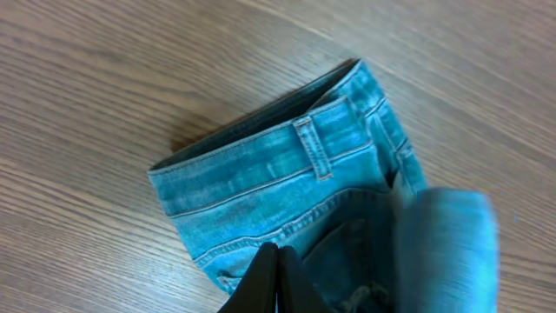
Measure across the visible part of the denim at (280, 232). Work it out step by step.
Real size ≈ 21.0 cm
Opposite edges: (205, 272), (417, 161)
Size in pixels = √((417 - 205)² + (272 - 161)²) = 239 px
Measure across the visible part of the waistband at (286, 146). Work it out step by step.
Real size ≈ 20.1 cm
Opposite edges: (165, 210), (383, 96)
Size in pixels = √((383 - 165)² + (210 - 96)²) = 246 px
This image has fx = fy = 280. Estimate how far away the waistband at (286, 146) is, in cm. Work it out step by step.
Distance = focal length · real size / size in pixels = 280 · 20.1 / 246 = 22.9 cm
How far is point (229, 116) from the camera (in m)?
0.25
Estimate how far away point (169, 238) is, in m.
0.27
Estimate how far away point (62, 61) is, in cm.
22.5
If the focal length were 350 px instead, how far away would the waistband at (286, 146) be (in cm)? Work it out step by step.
Distance = focal length · real size / size in pixels = 350 · 20.1 / 246 = 28.6 cm
